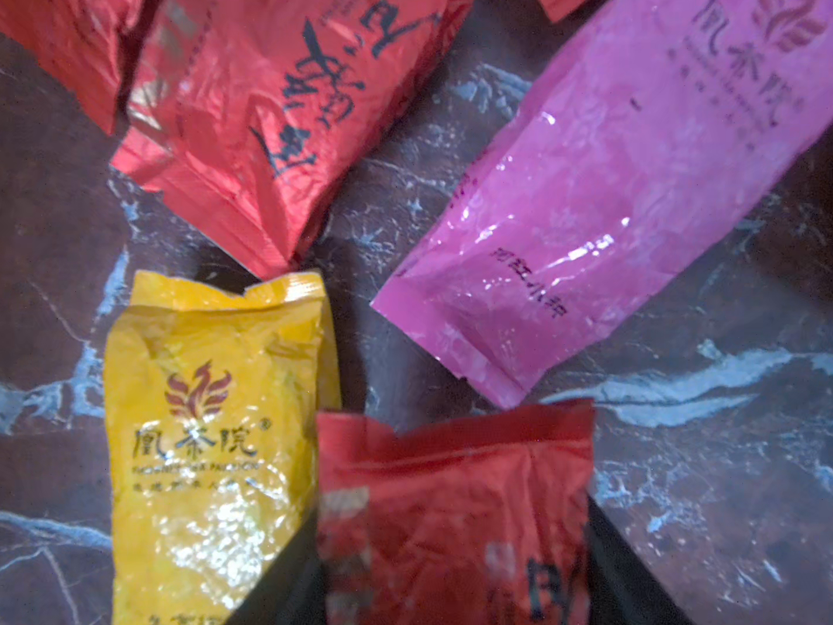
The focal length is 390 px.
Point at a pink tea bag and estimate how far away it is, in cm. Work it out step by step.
Position in the image: (711, 72)
Edges: (568, 42), (748, 211)
Span in the image = √((748 − 568)² + (211 − 42)²) = 247 px
Physical span ≈ 5.5 cm
Distance from the camera = focal length × physical span ÷ span in the image = 390 × 5.5 ÷ 247 = 8.7 cm
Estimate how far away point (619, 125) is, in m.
0.09
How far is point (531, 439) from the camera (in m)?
0.07
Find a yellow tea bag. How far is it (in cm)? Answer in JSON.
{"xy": [220, 366], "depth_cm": 10.2}
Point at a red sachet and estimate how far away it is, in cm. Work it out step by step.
Position in the image: (453, 508)
Edges: (319, 520), (587, 520)
Span in the image = 587 − 319 = 268 px
Physical span ≈ 4.9 cm
Distance from the camera = focal length × physical span ÷ span in the image = 390 × 4.9 ÷ 268 = 7.1 cm
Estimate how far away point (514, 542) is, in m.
0.07
